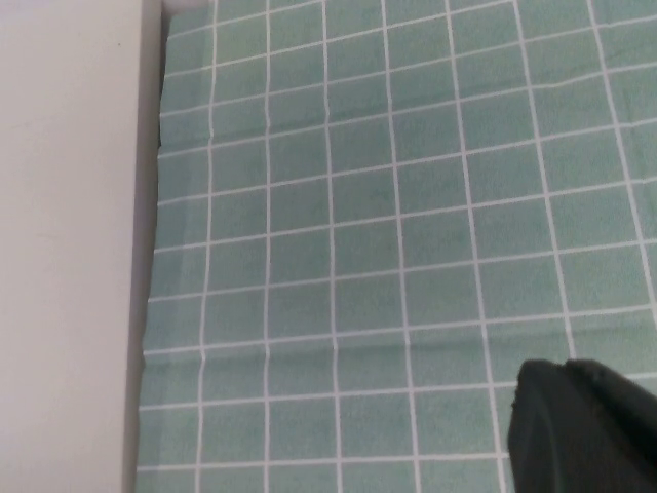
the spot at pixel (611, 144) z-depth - 0.446 m
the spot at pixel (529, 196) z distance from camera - 0.447 m
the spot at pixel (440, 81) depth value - 0.512 m
